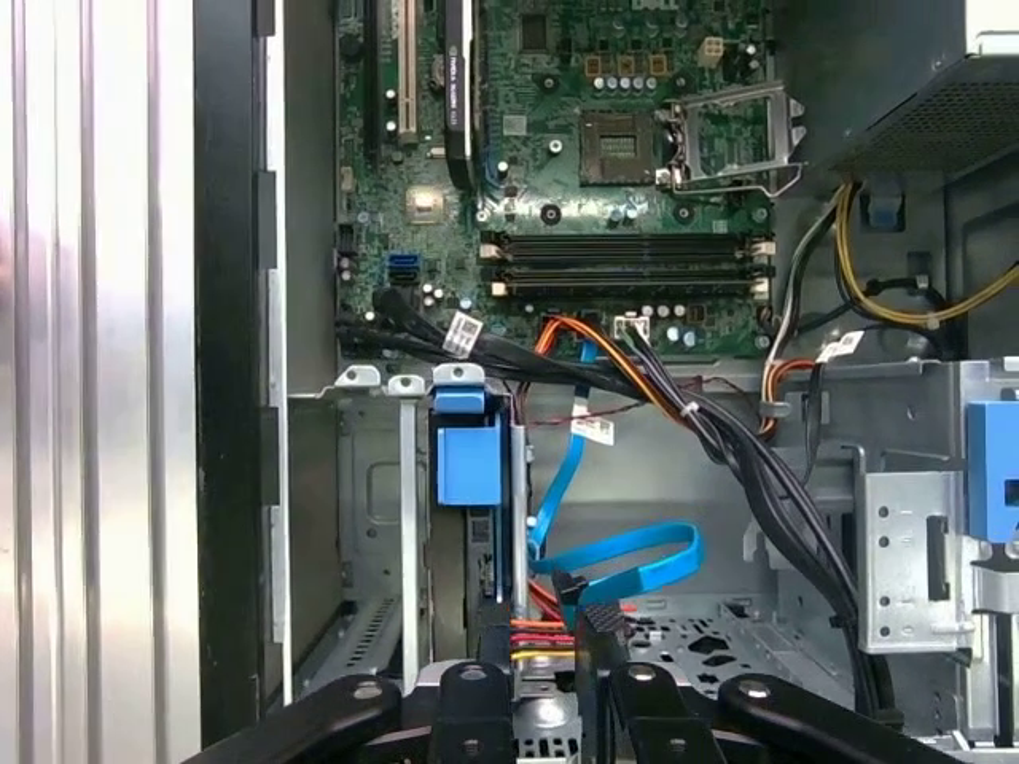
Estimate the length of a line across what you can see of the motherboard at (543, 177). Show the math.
Physical size ≈ 23.9 cm
Endpoints: (338, 176), (773, 179)
Size in the image = √((773 − 338)² + (179 − 176)²) = 435 px
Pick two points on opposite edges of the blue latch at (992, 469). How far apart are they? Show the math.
Physical size ≈ 4.5 cm
Endpoints: (992, 401), (992, 541)
Size in the image = 541 − 401 = 140 px
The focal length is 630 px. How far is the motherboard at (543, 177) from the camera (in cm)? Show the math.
Depth = focal length × physical size / size in the image = 630 × 23.9 / 435 = 34.6 cm
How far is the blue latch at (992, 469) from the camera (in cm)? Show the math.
Depth = focal length × physical size / size in the image = 630 × 4.5 / 140 = 20.2 cm
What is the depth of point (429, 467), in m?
0.22
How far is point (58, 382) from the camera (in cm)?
37.3
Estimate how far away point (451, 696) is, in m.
0.11
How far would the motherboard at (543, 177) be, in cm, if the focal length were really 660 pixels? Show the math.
Depth = focal length × physical size / size in the image = 660 × 23.9 / 435 = 36.3 cm
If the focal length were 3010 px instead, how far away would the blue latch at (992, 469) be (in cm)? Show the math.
Depth = focal length × physical size / size in the image = 3010 × 4.5 / 140 = 96.8 cm
